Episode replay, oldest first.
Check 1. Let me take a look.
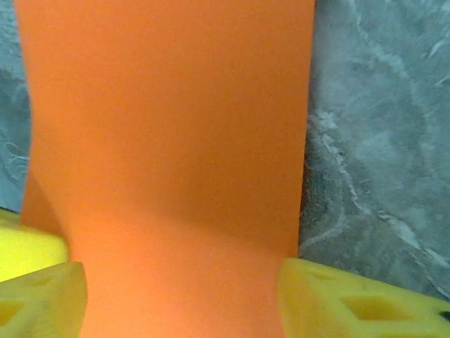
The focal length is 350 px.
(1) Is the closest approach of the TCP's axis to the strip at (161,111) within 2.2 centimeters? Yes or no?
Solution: No
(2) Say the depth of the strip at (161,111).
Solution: It's roughly 11.4 centimeters from the lens.
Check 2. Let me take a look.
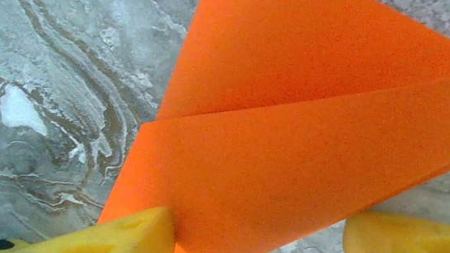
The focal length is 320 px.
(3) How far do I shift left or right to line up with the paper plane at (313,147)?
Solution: 1.1 centimeters right to line up with the paper plane at (313,147).
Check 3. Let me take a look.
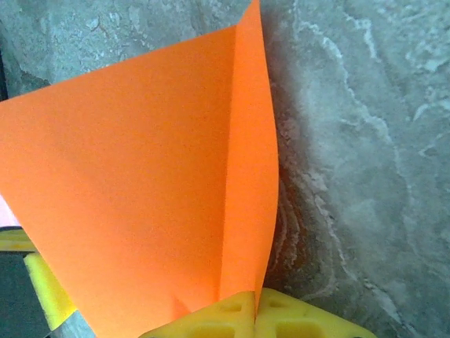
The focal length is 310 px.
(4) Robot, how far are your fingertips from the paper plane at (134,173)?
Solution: The fingertips are 5.8 centimeters from the paper plane at (134,173).
